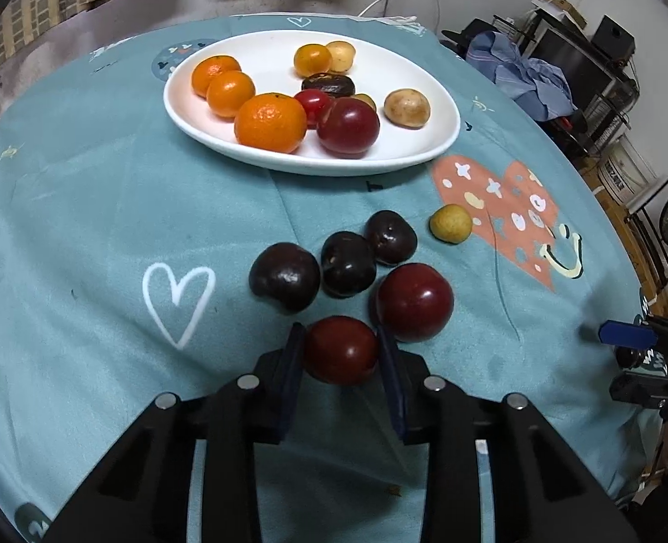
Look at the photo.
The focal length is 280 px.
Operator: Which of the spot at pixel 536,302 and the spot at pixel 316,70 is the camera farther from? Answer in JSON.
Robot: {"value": "spot at pixel 316,70"}
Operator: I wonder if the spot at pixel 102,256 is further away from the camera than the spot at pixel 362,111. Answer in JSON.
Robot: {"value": false}
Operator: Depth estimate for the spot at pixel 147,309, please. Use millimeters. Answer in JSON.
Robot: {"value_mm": 119}
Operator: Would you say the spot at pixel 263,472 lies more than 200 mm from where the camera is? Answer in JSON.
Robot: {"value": false}
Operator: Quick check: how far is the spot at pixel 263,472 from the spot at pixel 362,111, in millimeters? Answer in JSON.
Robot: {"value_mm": 203}
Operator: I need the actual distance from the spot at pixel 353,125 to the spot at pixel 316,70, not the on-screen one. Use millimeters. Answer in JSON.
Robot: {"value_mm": 119}
